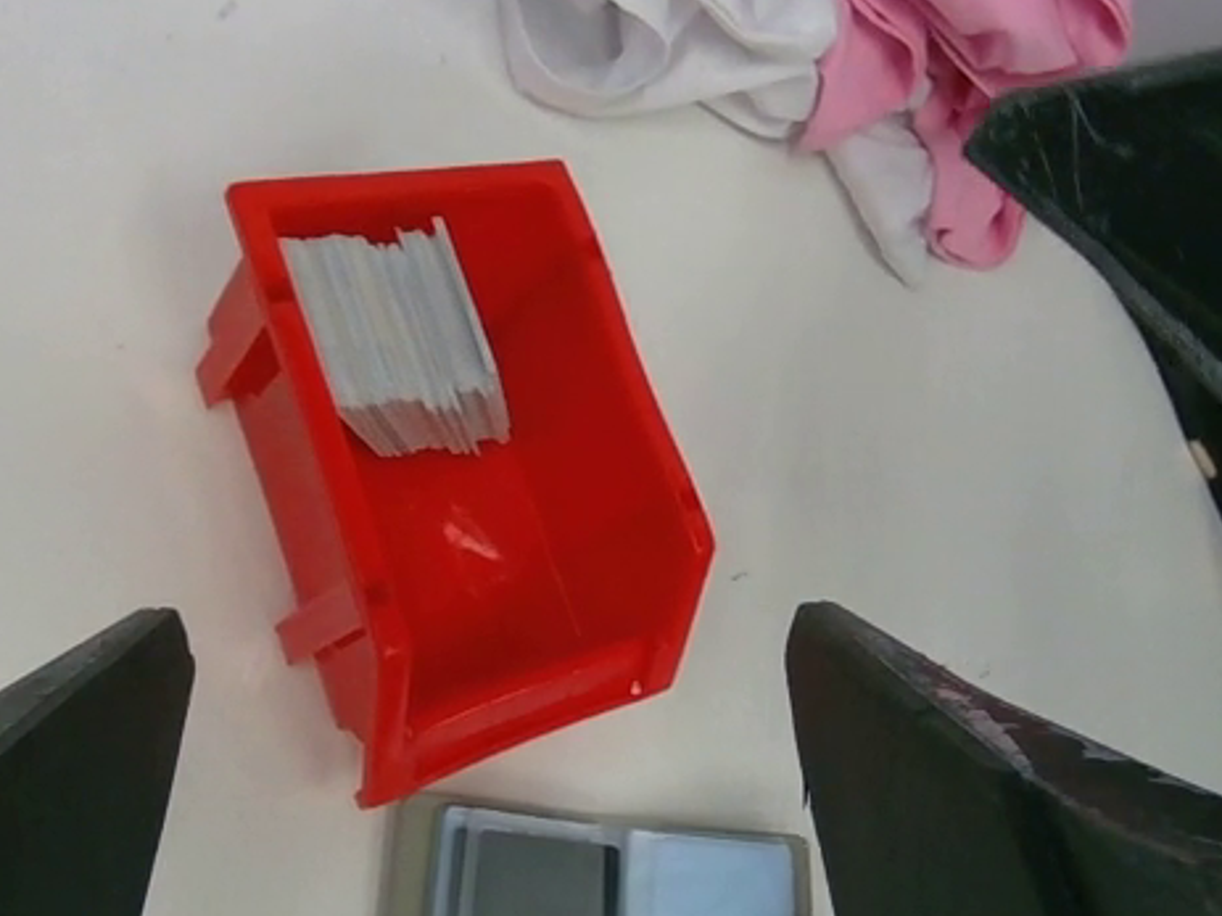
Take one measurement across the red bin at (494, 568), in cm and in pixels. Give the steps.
Real size ≈ 18.5 cm
Opposite edges: (335, 178), (553, 730)
Size in the image = √((553 − 335)² + (730 − 178)²) = 593 px
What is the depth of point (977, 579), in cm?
52.6
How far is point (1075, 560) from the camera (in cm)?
56.4
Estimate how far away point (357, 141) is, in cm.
44.0
